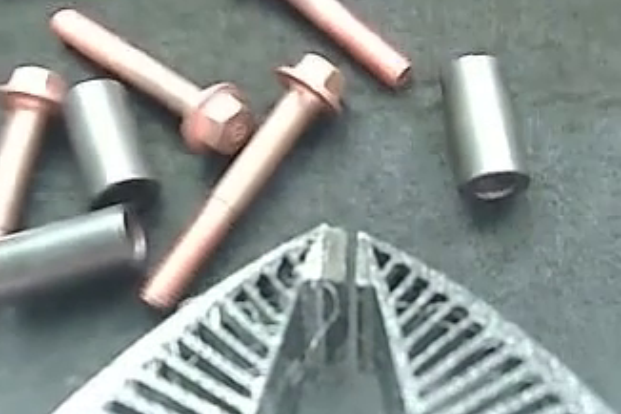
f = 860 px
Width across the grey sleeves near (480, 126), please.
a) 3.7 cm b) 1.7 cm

b

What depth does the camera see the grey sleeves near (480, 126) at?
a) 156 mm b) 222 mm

b

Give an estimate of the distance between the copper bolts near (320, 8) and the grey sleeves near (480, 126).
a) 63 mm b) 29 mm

a

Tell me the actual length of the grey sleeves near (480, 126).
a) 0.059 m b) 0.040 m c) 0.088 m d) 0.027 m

b

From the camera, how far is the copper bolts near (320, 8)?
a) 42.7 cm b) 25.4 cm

b

